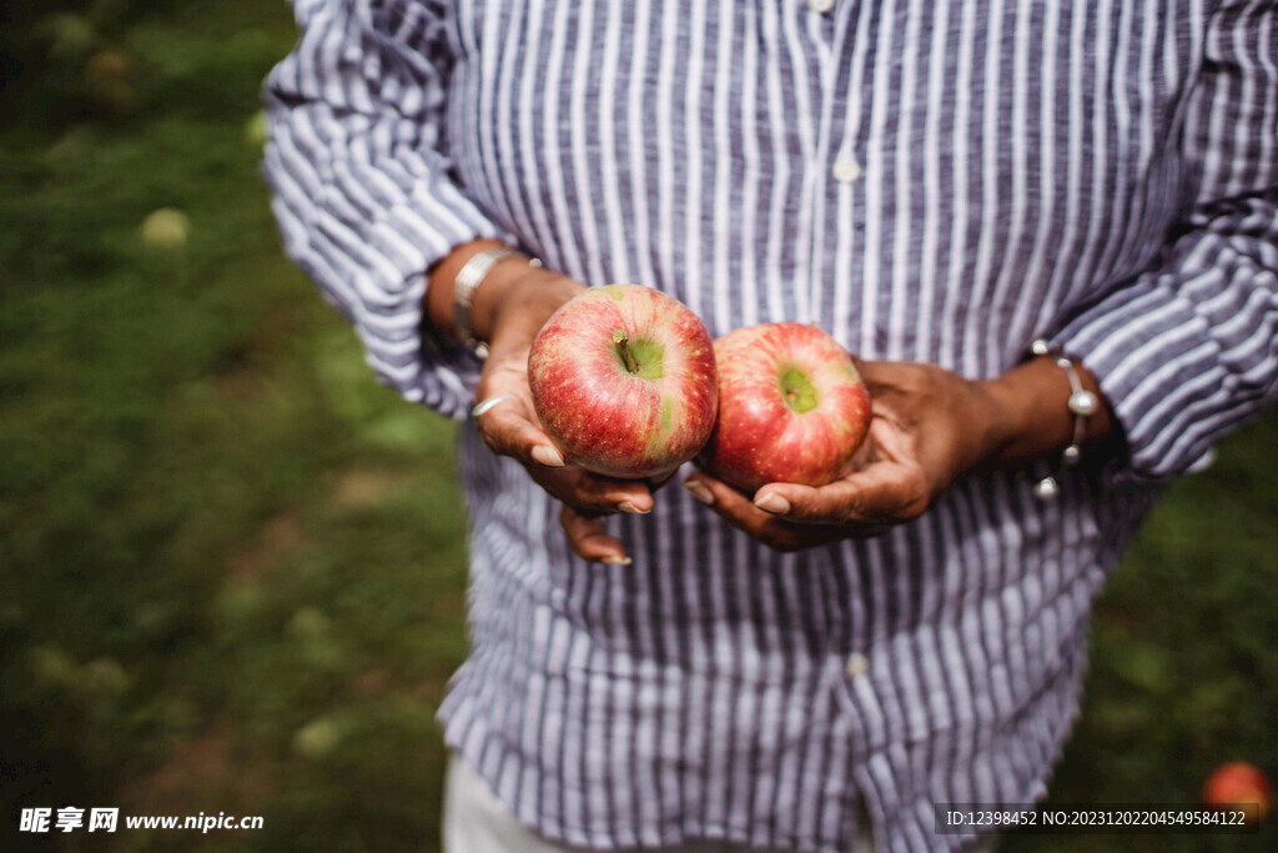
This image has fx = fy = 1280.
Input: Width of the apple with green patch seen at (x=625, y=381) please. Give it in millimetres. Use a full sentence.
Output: To fit around the apple with green patch seen at (x=625, y=381), the fingers should spread 78 mm.
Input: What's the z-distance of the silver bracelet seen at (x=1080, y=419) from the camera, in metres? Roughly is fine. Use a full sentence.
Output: The silver bracelet seen at (x=1080, y=419) is at a depth of 0.58 m.
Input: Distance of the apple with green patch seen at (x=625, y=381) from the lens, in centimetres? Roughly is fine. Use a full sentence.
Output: In this image, the depth of the apple with green patch seen at (x=625, y=381) is roughly 50 cm.
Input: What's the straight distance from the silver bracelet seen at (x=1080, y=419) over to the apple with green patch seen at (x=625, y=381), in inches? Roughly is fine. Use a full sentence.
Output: A string stretched from the silver bracelet seen at (x=1080, y=419) to the apple with green patch seen at (x=625, y=381) would measure 9 in.
